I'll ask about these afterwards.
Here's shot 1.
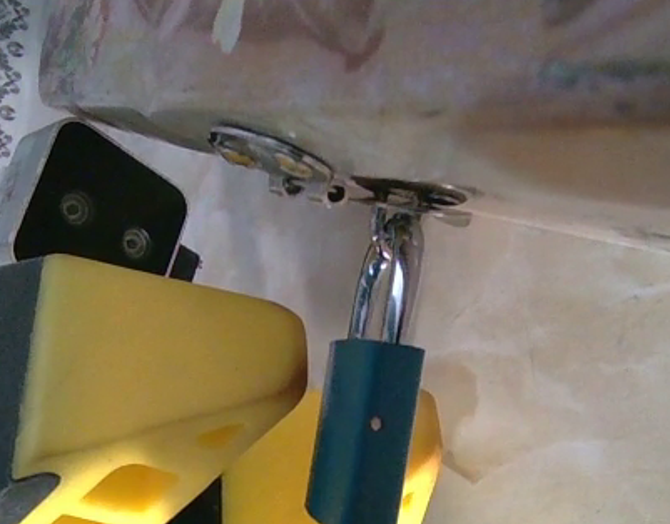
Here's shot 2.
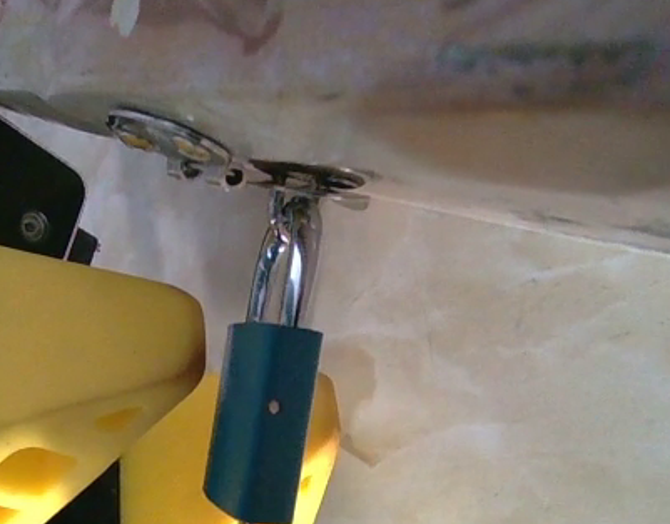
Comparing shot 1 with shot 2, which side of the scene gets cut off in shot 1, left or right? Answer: Right
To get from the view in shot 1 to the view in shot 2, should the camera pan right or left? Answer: Right
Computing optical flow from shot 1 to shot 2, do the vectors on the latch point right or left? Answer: Left
